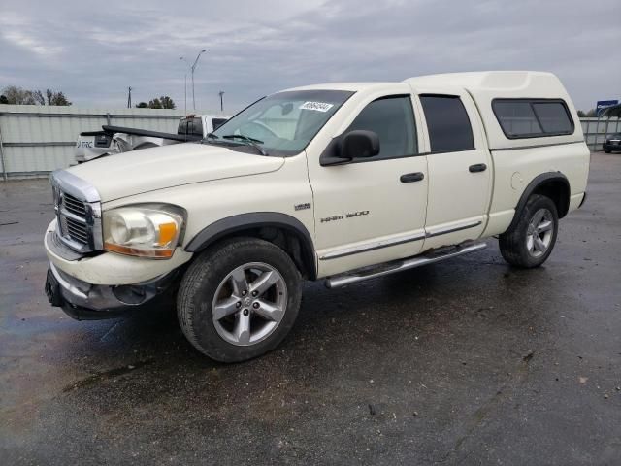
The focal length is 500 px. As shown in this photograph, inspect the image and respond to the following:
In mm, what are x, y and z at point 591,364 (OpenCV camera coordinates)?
(1954, 915, 3486)

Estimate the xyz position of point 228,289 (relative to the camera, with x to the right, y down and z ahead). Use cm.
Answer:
(-56, 39, 342)

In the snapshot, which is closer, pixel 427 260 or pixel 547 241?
pixel 427 260

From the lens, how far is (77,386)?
3.22 m

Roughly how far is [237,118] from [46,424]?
3.00 metres

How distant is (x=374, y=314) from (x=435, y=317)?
1.73 feet

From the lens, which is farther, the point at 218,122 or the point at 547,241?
the point at 218,122

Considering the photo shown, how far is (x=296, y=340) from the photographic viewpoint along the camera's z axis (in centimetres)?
390

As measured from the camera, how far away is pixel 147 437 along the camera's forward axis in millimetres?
2707

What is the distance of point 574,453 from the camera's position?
2559 millimetres

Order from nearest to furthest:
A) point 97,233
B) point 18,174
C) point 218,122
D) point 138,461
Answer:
point 138,461 < point 97,233 < point 218,122 < point 18,174

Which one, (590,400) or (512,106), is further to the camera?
(512,106)

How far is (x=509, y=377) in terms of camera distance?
332 cm

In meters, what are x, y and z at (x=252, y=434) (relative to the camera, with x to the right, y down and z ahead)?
(-0.32, 1.10, 2.74)

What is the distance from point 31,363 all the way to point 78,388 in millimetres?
592

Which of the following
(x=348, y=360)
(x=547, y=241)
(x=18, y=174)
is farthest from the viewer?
(x=18, y=174)

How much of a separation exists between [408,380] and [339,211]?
1.28m

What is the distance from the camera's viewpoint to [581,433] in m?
2.71

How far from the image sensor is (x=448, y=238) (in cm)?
455

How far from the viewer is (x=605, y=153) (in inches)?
1182

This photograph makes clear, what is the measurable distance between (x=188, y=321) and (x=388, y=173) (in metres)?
1.90

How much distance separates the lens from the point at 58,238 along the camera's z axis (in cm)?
360

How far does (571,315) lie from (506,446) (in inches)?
86.3
